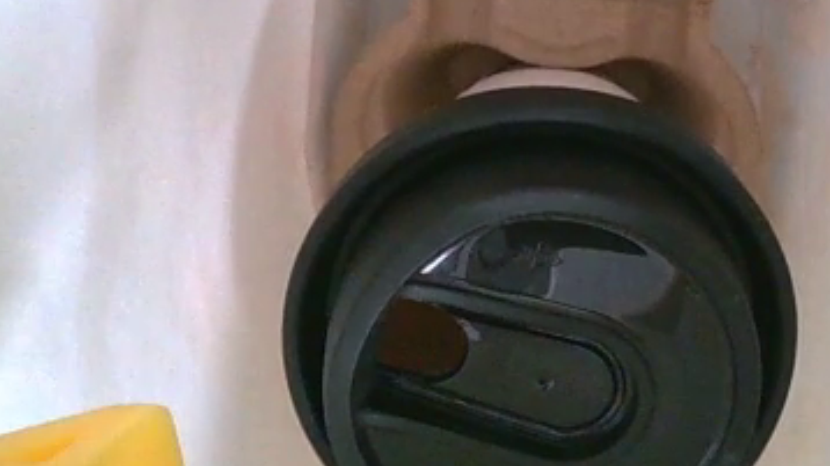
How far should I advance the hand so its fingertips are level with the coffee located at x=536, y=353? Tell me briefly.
Around 0.041 m forward.
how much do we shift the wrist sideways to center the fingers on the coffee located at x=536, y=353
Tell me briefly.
0.005 m left, more or less.
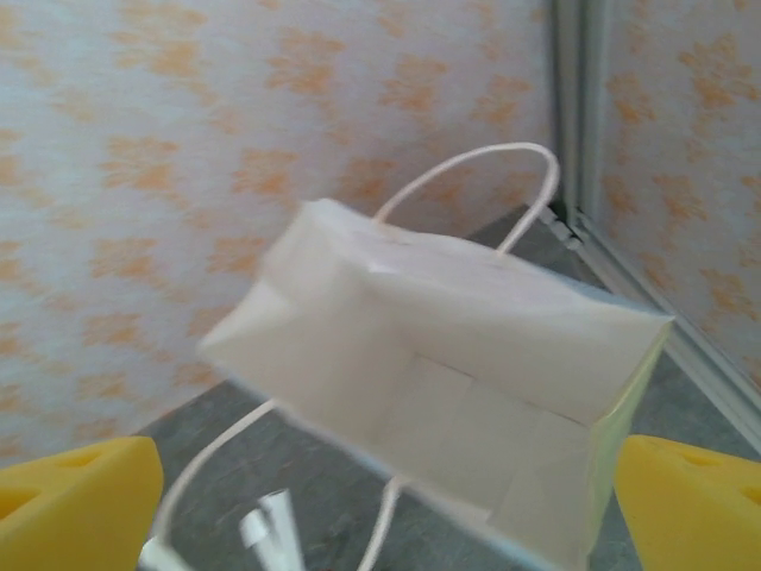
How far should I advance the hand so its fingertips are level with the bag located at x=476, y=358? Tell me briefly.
Around 0.270 m forward.
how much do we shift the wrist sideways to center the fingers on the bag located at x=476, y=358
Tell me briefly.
0.080 m right, more or less.
